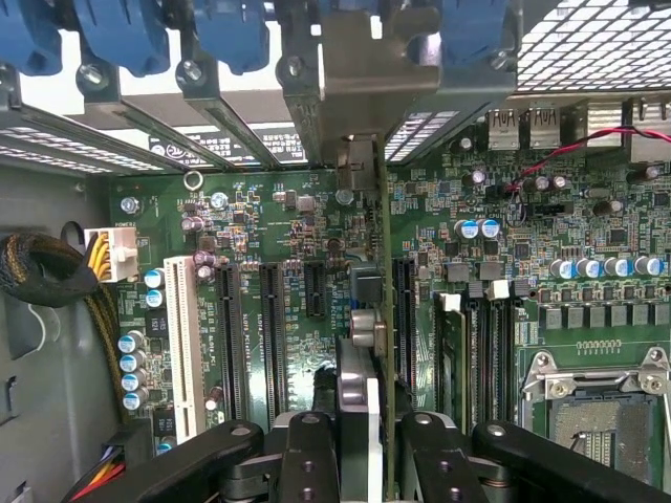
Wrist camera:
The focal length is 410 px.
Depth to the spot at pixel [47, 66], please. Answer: 3.0 in or so.
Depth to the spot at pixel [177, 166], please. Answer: 6.9 in or so.
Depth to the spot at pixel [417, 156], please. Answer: 6.7 in or so.
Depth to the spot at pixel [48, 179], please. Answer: 6.4 in or so.
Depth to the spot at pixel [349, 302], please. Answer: 7.7 in or so.
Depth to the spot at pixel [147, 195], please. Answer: 7.5 in or so.
